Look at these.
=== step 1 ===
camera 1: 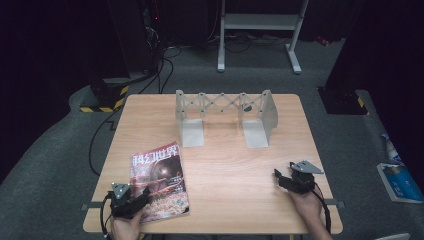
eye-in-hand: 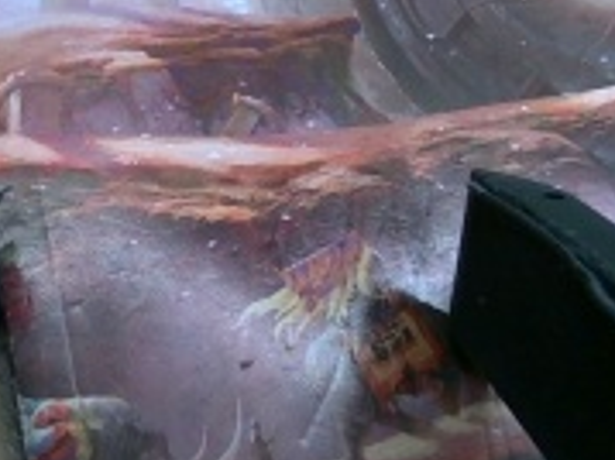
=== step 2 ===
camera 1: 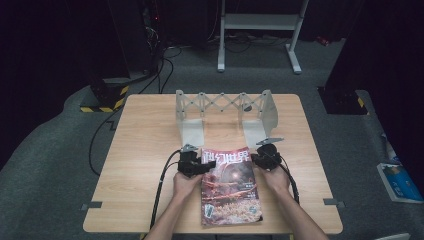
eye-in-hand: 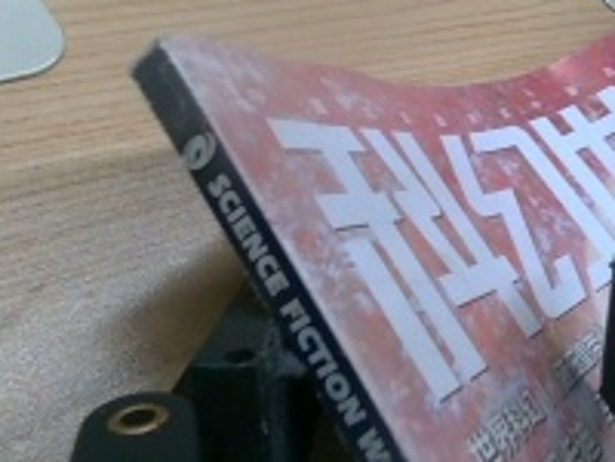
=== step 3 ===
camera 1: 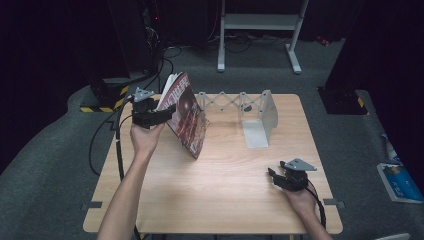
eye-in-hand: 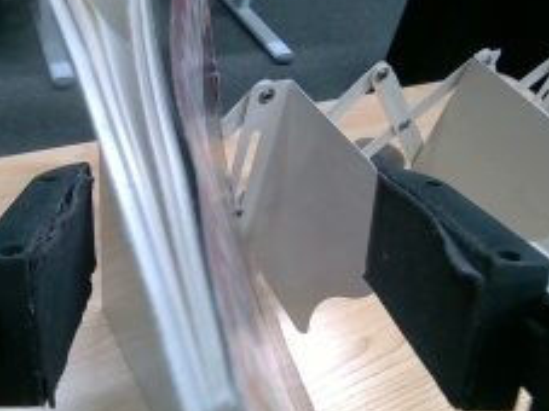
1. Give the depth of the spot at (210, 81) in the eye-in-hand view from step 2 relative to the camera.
8.9 cm
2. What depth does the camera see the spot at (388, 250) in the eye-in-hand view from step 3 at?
10.0 cm
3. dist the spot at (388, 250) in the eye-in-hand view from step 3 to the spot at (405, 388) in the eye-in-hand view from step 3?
27.3 cm
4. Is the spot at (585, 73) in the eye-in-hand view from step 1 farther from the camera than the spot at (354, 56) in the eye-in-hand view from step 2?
no
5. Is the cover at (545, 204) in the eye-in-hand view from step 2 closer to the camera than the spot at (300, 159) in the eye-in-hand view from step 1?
no
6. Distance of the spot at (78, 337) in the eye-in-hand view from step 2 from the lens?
10.1 cm
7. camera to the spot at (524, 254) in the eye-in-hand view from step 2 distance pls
11.8 cm
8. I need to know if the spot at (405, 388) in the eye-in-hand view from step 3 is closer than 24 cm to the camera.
no
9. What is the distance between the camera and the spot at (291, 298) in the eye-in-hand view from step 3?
32.4 cm
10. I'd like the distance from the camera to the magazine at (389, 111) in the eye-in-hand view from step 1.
11.8 cm
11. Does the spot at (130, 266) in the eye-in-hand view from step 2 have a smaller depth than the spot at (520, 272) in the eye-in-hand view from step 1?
no
